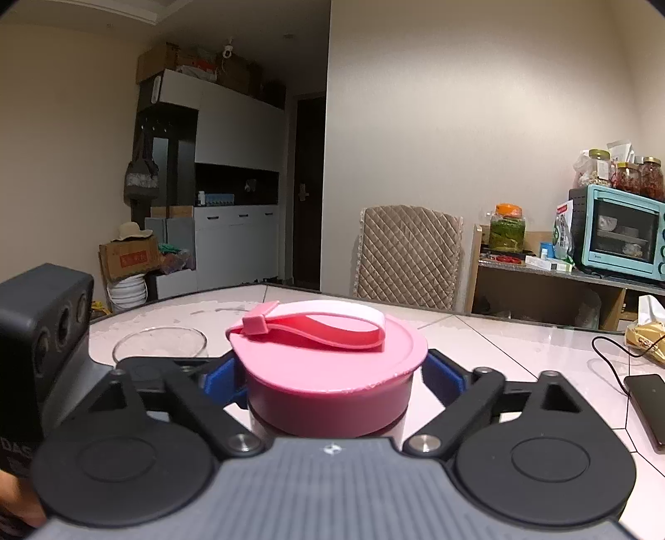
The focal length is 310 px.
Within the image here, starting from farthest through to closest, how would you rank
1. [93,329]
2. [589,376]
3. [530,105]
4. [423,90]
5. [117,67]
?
[117,67] → [423,90] → [530,105] → [93,329] → [589,376]

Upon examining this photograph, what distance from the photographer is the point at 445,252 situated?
1.146m

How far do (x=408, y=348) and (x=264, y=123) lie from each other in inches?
118.88

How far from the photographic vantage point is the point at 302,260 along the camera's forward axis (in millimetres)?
3273

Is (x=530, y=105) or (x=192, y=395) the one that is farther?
(x=530, y=105)

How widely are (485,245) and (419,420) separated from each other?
1001 millimetres

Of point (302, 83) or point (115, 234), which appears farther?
point (302, 83)

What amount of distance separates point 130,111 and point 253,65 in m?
1.188

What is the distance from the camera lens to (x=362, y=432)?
105 mm

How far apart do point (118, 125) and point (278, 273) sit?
2.137 metres

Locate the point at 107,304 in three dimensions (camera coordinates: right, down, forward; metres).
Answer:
(-1.623, 0.176, 1.785)

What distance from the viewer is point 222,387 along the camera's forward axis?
0.104m

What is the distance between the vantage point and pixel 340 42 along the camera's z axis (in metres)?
1.245

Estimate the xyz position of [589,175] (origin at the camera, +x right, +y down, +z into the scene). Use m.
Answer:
(0.924, -0.376, 0.783)

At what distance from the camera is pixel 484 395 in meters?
0.077

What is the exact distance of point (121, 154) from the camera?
175.4 centimetres

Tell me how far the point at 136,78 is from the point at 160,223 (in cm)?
123.6

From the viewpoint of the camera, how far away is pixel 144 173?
74.68 inches

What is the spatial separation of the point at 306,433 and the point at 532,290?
123.6 centimetres

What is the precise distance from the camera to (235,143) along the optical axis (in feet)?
7.858

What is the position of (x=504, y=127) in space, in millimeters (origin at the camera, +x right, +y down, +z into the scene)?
(712, -636, 1037)

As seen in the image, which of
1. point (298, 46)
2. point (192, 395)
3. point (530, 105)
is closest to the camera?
point (192, 395)

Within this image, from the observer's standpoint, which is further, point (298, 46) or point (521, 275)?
point (298, 46)
